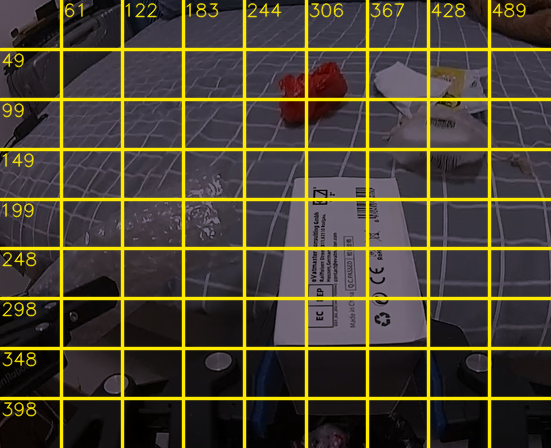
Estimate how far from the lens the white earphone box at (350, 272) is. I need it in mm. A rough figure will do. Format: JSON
{"result_mm": 98}
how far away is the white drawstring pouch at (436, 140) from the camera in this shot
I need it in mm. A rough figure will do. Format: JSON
{"result_mm": 276}
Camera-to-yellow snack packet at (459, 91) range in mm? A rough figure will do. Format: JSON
{"result_mm": 371}
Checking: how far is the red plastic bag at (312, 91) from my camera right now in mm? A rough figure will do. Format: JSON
{"result_mm": 382}
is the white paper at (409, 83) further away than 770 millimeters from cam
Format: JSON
{"result": false}
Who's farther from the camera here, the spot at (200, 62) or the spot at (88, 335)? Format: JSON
{"result": "spot at (200, 62)"}
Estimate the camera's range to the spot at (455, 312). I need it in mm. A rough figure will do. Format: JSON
{"result_mm": 232}
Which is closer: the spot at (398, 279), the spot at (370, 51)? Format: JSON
{"result": "spot at (398, 279)"}
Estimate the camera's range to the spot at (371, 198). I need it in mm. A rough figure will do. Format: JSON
{"result_mm": 119}
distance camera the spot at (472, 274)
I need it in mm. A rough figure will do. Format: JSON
{"result_mm": 233}
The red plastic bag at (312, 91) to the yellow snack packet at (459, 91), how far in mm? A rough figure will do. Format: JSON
{"result_mm": 187}
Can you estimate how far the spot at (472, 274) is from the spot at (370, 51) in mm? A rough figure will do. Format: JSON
{"result_mm": 458}
